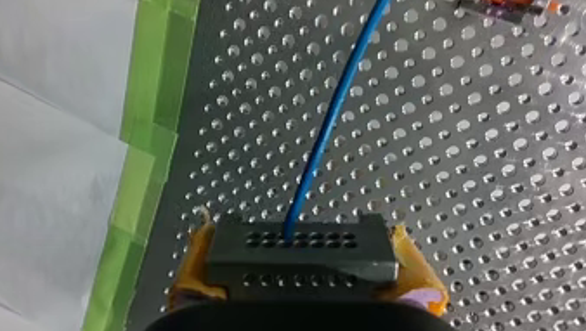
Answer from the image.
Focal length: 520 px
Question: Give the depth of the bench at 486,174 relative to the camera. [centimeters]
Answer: 37.6 centimeters

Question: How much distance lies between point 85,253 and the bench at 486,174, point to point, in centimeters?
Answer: 36.8 centimeters

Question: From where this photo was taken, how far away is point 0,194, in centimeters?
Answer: 51.9 centimeters

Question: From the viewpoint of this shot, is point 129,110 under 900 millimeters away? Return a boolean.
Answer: true

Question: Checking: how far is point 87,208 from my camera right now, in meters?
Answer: 0.486 meters

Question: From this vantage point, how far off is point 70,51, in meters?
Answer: 0.443 meters

